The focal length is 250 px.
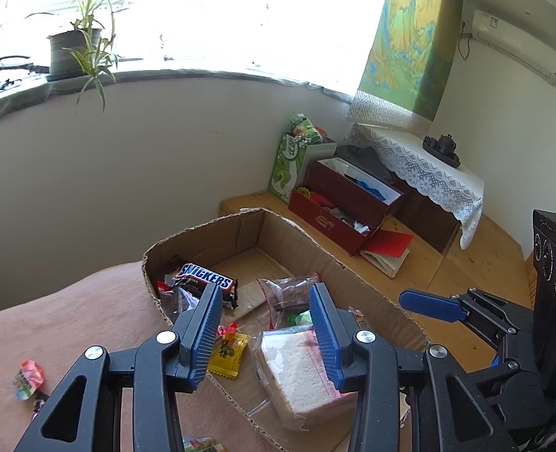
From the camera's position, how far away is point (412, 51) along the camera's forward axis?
3.323 ft

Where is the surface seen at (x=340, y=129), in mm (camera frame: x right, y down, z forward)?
(292, -440, 1066)

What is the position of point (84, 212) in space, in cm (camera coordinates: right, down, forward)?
(-50.6, -3.4, 51.4)

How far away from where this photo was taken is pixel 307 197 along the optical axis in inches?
33.20

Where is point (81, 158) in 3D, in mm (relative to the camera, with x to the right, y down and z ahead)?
(-459, -160, 437)

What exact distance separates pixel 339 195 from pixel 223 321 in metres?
0.67

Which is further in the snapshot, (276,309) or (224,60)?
(224,60)

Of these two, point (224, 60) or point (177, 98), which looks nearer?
point (177, 98)

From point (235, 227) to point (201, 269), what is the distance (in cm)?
7.3

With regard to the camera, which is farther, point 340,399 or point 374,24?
point 374,24

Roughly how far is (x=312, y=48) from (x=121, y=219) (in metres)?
1.78

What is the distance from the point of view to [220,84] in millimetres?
590

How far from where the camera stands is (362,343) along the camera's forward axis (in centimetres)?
7.3

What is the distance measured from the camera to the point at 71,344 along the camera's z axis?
16.4 cm

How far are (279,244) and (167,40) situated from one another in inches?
50.63

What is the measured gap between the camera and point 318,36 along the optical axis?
1485 mm

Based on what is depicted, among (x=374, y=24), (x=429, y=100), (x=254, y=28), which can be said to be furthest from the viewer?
(x=429, y=100)

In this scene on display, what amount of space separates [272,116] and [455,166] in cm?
96.2

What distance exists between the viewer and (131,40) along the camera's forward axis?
0.81m

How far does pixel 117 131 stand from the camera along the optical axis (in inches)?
18.63

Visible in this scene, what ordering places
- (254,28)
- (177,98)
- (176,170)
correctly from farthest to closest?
(254,28) > (176,170) > (177,98)

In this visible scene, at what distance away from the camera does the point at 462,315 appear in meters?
0.15

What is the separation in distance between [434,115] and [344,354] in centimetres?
239.7
